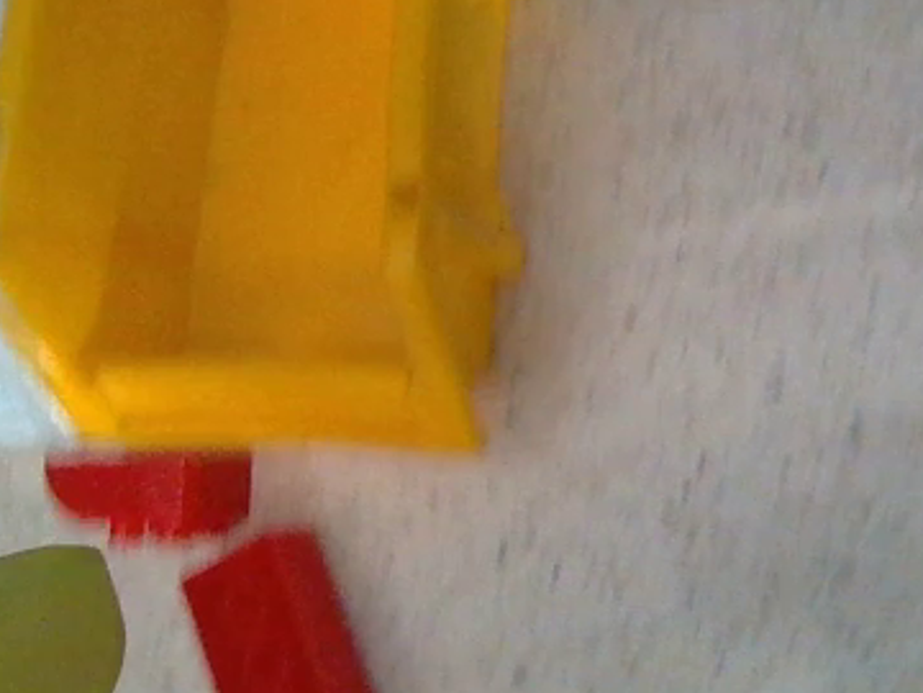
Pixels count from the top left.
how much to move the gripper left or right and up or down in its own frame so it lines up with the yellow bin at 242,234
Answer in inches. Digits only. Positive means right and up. (-4.5, -2.8)
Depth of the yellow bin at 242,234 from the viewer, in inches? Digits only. 12.4
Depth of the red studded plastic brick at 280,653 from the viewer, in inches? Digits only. 10.3
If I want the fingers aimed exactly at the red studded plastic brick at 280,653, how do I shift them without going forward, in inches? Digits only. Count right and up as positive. (-3.3, -5.7)
